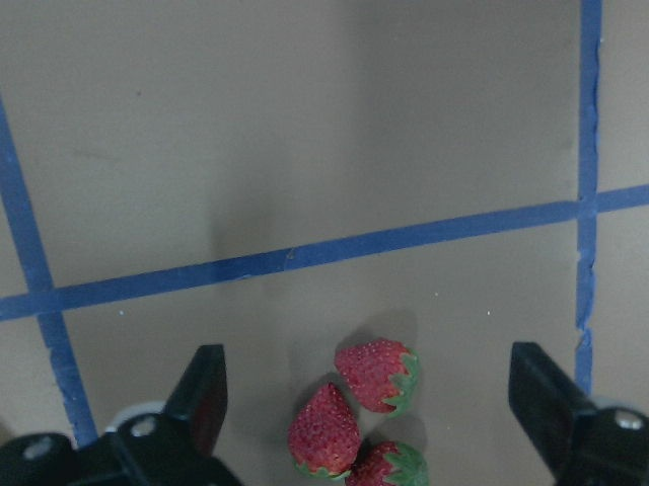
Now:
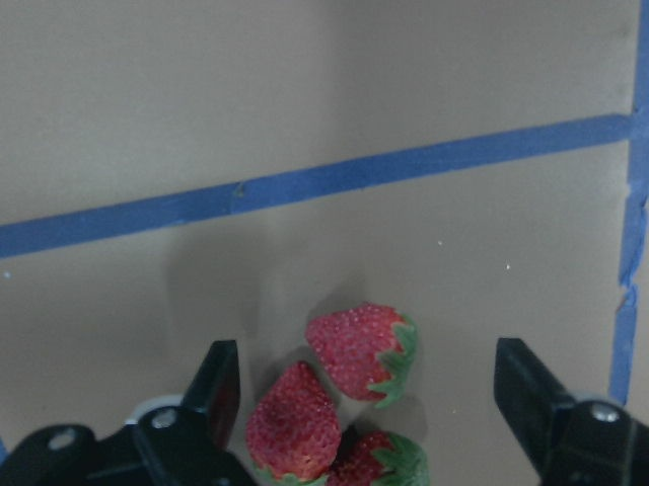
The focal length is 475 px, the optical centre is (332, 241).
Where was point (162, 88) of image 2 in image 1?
[242, 184]
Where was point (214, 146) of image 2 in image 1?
[275, 223]
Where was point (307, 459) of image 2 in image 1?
[336, 456]
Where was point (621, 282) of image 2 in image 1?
[577, 327]
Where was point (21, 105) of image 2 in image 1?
[146, 195]
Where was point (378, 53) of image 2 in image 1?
[392, 160]
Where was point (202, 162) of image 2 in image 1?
[265, 234]
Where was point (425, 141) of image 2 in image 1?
[425, 220]
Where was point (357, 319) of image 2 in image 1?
[374, 350]
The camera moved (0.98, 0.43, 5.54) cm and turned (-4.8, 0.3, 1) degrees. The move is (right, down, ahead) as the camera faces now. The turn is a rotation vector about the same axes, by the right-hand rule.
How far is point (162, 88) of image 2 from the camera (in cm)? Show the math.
In image 1: (242, 184)
Lens distortion: small
Corrected for the turn = (242, 184) rotated by (4.8, -0.3, -1) degrees = (237, 145)
Shift in x = 237 − 162 = 75 px
Pixels from centre = 237 − 332 = -95 px
Depth = (focal length × move right − pixels from centre × move ahead) / shift = (475 × 0.98 − (-95) × 5.54) / 75 = (465.5 − (-526.3)) / 75 = 991.8 / 75 = 13.2 cm
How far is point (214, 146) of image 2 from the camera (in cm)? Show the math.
In image 1: (275, 223)
Lens distortion: small
Corrected for the turn = (275, 223) rotated by (4.8, -0.3, -1) degrees = (271, 184)
Shift in x = 271 − 214 = 57 px
Pixels from centre = 271 − 332 = -61 px
Depth = (focal length × move right − pixels from centre × move ahead) / shift = (475 × 0.98 − (-61) × 5.54) / 57 = (465.5 − (-337.94)) / 57 = 803.44 / 57 = 14.1 cm
